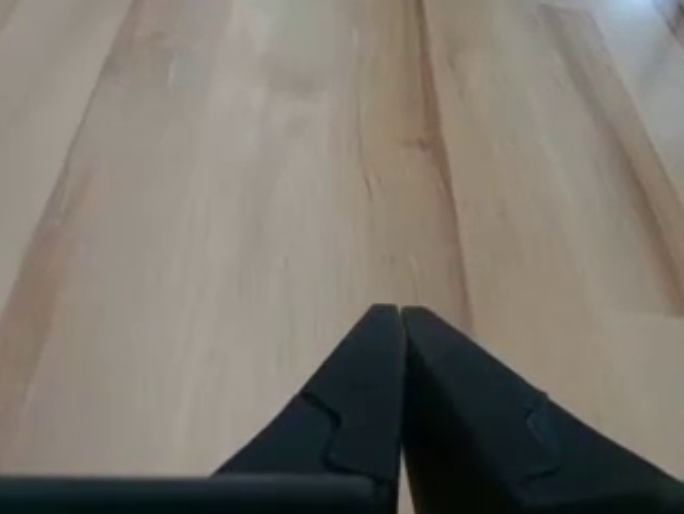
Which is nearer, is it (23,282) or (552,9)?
(23,282)

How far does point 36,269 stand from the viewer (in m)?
0.216

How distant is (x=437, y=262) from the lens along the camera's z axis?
0.241 metres

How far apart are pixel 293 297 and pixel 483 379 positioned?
0.484 ft

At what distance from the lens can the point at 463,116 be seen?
0.298 metres

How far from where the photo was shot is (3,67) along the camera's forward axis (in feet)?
0.907

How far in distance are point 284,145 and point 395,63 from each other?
0.079 m

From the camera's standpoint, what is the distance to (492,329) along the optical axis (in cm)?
22.6

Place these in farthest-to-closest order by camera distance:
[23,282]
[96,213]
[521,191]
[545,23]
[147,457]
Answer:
1. [545,23]
2. [521,191]
3. [96,213]
4. [23,282]
5. [147,457]

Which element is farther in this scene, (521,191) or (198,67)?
(198,67)

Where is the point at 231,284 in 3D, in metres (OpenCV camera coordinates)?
(-0.034, 0.008, 0.223)

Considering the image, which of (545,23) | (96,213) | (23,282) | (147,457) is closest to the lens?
(147,457)

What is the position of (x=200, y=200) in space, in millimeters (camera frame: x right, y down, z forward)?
(-48, -20, 245)

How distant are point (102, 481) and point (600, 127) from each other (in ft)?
0.996

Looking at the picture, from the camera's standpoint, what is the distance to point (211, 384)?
0.200 metres

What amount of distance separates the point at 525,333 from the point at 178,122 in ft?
0.483

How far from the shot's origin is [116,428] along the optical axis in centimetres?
18.7

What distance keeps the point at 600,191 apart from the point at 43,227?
7.97 inches

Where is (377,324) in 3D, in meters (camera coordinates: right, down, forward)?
(0.005, 0.009, 0.097)

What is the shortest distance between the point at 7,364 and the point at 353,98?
16.7cm

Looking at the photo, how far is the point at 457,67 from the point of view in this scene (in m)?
0.322

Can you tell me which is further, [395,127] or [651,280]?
[395,127]

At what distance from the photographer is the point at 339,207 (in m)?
0.252
